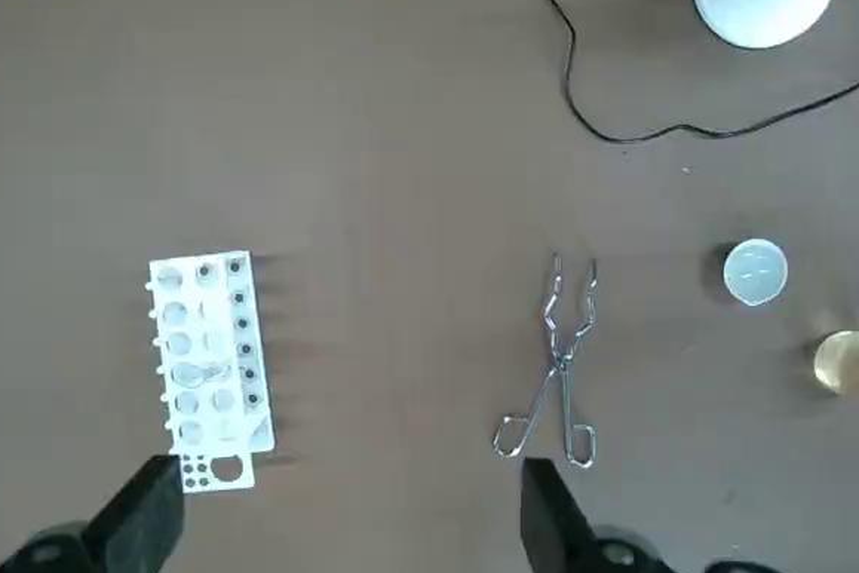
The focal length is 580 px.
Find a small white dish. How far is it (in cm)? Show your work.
Pixel: (755, 266)
Endpoints: (732, 295), (778, 248)
Span in pixels = sqrt((778 - 732)^2 + (295 - 248)^2) = 66 px
Real span: about 6.6 cm
Depth = focal length * real span / span in pixels = 580 * 6.6 / 66 = 58.0 cm
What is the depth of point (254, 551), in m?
0.65
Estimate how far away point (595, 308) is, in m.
0.62
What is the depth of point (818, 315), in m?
0.61
